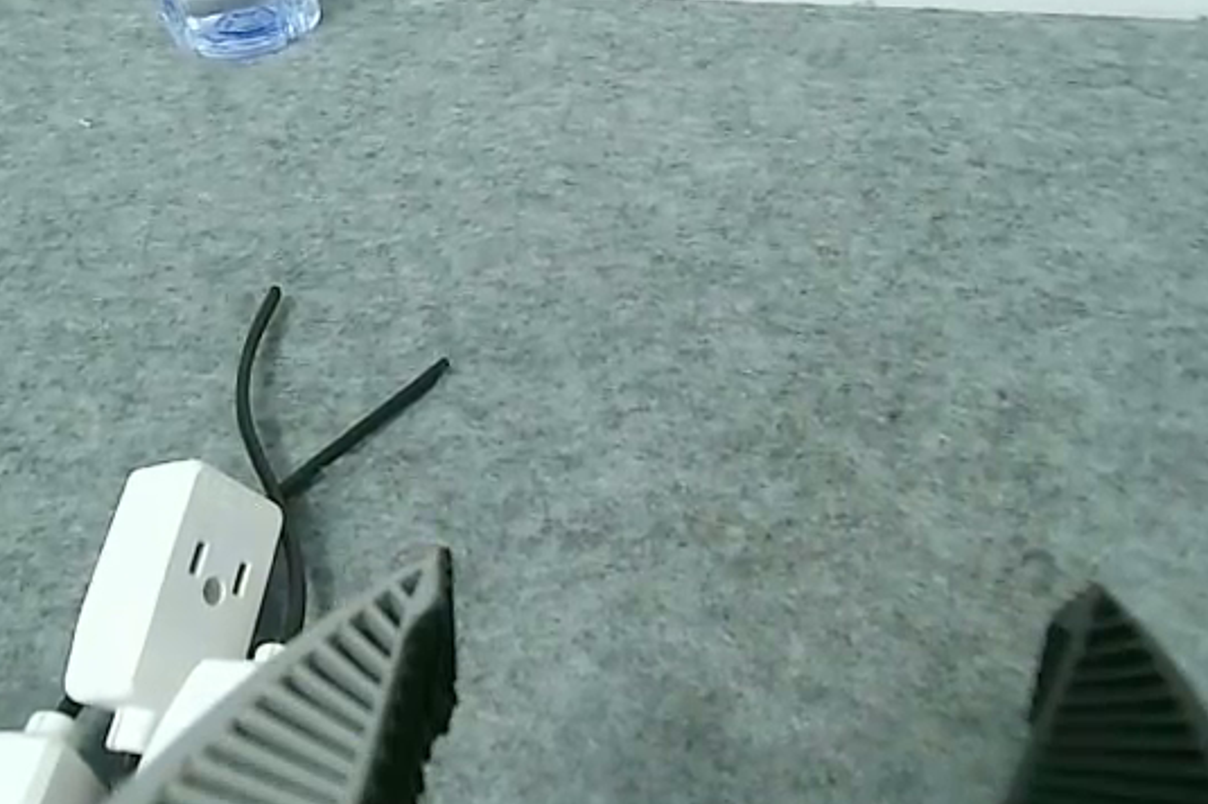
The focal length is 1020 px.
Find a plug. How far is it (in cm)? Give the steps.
Pixel: (184, 570)
Edges: (123, 751), (217, 471)
Apparent size = sqrt((217 - 123)^2 + (751 - 471)^2) = 295 px
Actual size ≈ 5.7 cm
Distance from the camera = focal length * actual size / apparent size = 1020 * 5.7 / 295 = 19.7 cm
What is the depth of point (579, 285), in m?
0.306
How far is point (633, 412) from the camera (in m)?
0.270
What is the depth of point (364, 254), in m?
0.320
